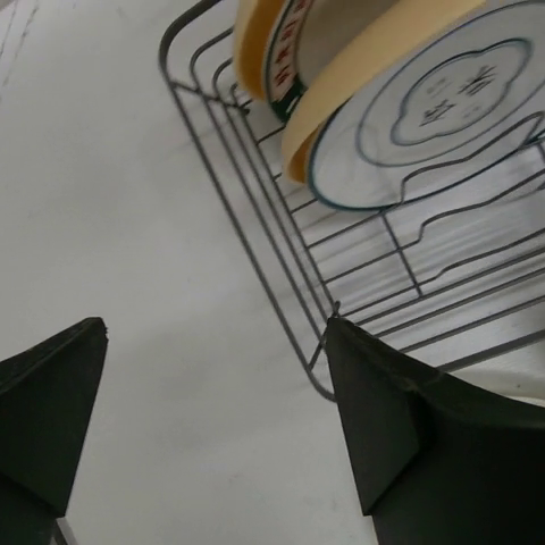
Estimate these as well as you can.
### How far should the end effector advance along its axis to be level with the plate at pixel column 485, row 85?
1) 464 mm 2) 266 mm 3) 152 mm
3

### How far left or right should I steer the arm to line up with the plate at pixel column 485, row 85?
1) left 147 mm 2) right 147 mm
2

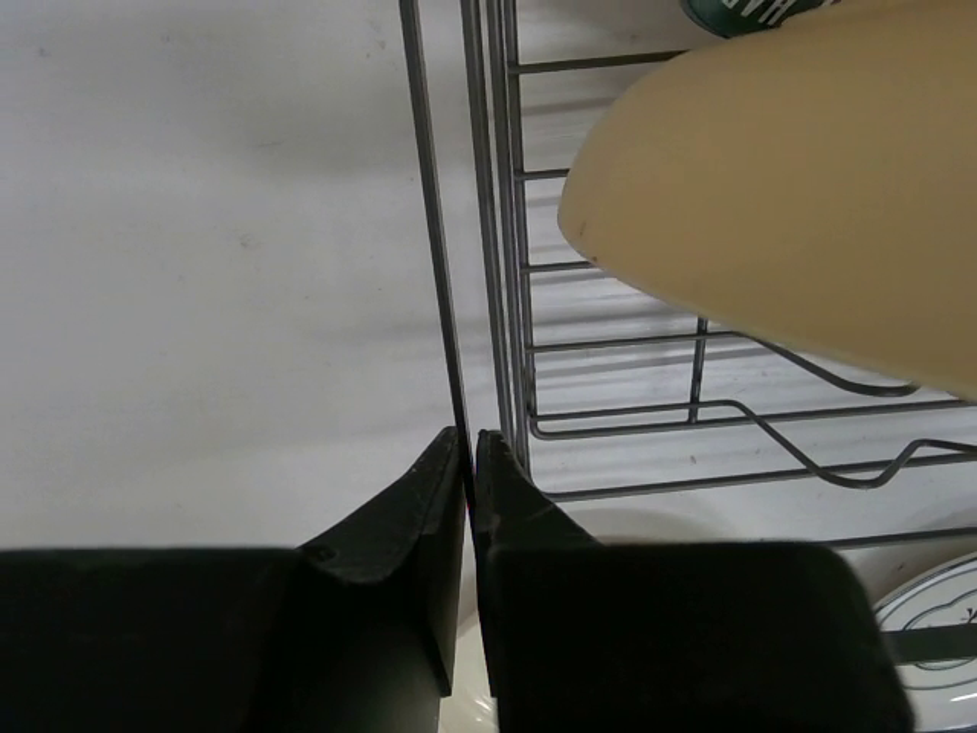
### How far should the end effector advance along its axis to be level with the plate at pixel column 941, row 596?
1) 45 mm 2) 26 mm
2

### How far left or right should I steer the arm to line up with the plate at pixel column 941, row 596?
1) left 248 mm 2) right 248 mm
2

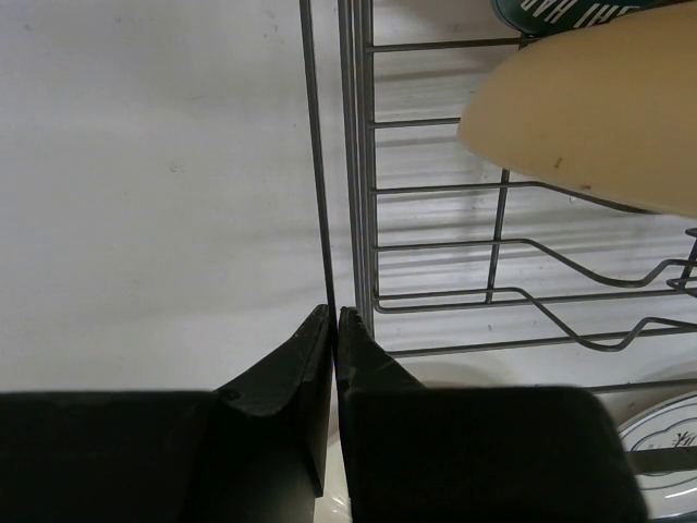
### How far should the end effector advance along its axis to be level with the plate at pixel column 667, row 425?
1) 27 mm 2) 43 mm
1

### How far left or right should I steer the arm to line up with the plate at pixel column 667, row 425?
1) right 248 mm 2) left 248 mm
1

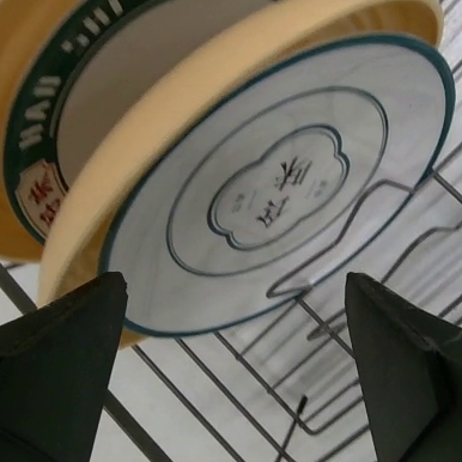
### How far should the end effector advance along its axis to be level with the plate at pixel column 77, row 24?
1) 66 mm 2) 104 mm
1

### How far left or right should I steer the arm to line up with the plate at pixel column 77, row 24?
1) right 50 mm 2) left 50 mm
2

